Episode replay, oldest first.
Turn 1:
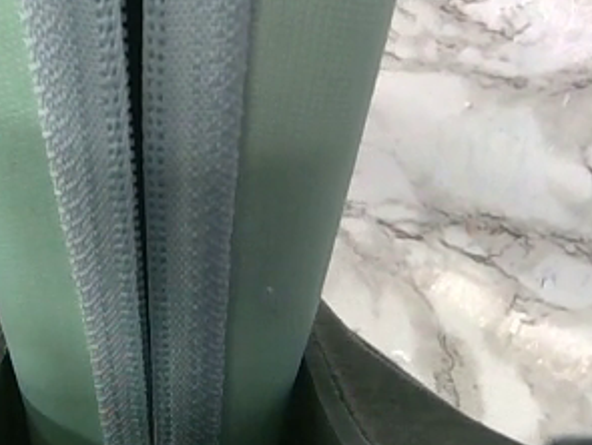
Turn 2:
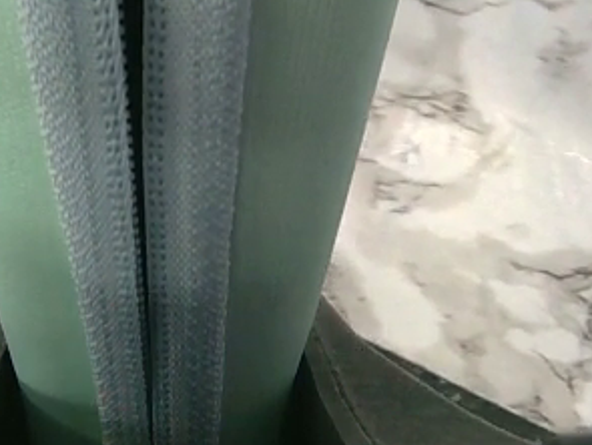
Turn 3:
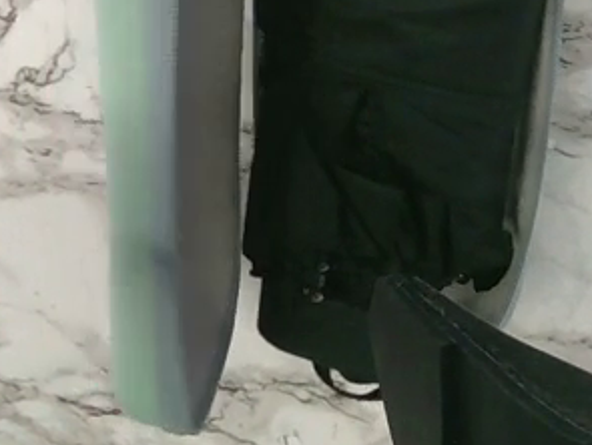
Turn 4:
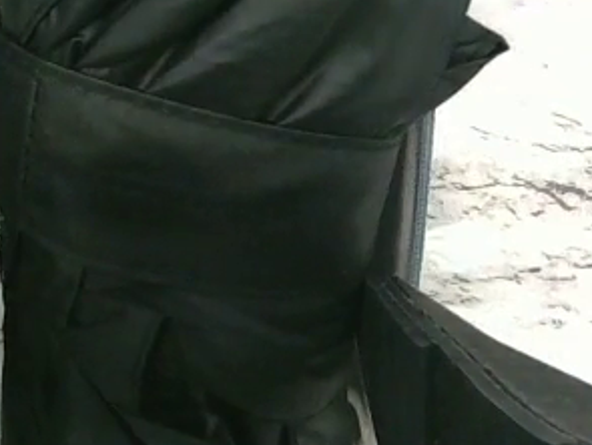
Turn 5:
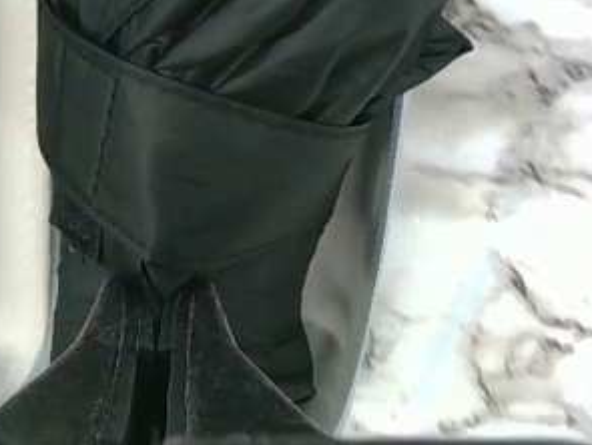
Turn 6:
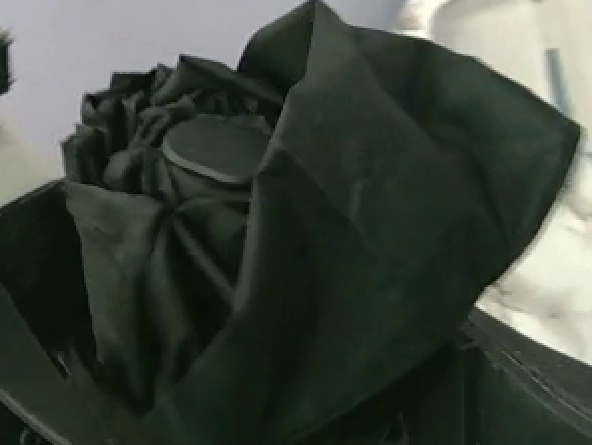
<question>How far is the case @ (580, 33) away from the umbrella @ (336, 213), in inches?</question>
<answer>19.9 inches.</answer>
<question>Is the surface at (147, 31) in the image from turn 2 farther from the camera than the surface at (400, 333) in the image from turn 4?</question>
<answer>No.</answer>
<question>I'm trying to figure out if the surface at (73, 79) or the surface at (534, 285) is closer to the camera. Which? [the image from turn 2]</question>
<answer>The surface at (73, 79).</answer>
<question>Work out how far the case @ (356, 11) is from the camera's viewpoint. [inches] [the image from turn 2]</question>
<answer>2.5 inches.</answer>
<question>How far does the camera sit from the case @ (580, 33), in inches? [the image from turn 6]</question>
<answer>21.9 inches.</answer>
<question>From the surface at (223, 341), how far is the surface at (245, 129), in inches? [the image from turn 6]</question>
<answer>1.7 inches.</answer>
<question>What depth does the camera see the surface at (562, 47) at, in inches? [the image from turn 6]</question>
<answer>22.4 inches.</answer>
